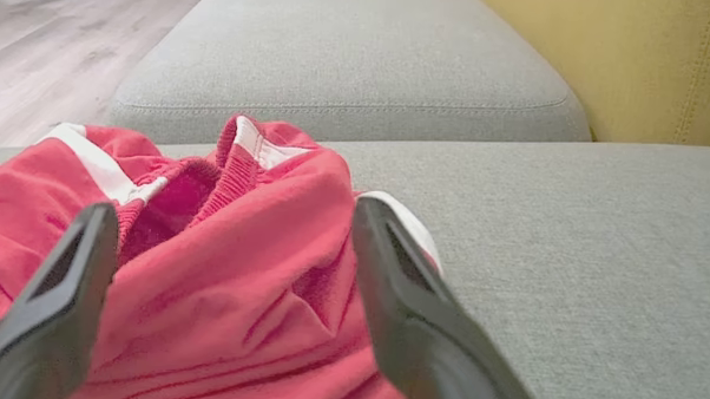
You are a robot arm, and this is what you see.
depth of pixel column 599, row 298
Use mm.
297 millimeters

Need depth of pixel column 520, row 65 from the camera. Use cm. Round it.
74 centimeters

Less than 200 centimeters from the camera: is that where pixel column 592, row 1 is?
Yep

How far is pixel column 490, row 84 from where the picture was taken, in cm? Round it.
69 centimeters

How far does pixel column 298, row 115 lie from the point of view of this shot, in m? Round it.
0.65 meters

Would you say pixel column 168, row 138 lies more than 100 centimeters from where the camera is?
Nope

